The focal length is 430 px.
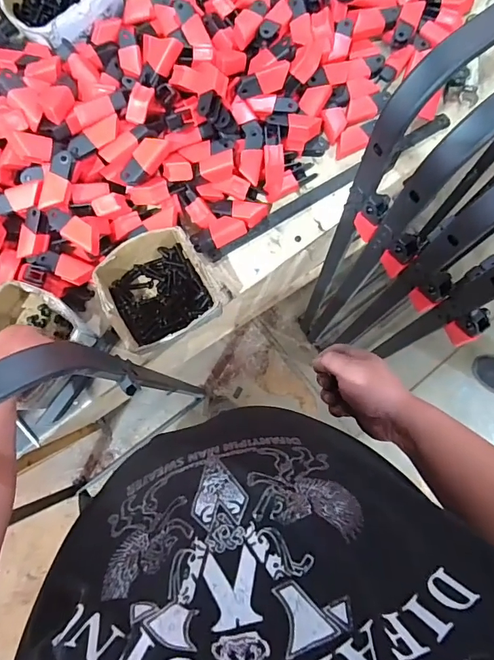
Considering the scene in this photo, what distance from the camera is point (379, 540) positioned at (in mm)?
268

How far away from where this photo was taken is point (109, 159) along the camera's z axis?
2.000 feet

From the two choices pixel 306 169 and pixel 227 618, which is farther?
pixel 306 169

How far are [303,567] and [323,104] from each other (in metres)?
0.680

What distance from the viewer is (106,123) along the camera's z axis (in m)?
0.595

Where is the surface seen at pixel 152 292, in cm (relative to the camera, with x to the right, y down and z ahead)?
(-14.7, -6.2, 66.4)

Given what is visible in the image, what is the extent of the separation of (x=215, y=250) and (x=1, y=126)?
347mm

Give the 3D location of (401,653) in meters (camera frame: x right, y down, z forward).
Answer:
(0.069, 0.144, 0.209)

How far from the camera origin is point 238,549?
0.927 ft

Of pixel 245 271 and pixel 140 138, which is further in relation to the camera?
pixel 245 271

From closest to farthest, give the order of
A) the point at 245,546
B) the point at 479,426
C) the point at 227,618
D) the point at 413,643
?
1. the point at 413,643
2. the point at 227,618
3. the point at 245,546
4. the point at 479,426

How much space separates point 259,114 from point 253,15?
0.504 ft

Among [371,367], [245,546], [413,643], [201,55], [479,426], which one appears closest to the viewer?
[413,643]

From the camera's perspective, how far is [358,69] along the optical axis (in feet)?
2.371

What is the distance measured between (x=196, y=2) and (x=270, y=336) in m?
0.983

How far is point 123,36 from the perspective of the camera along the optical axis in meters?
0.667

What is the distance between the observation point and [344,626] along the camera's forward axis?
0.748 feet

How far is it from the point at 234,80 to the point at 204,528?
0.640m

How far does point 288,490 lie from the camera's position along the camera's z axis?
1.010ft

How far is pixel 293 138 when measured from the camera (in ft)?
2.215

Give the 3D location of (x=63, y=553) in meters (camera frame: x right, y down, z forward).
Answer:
(-0.160, 0.191, 0.384)

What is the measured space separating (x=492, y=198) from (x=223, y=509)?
378mm

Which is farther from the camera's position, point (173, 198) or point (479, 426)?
point (479, 426)
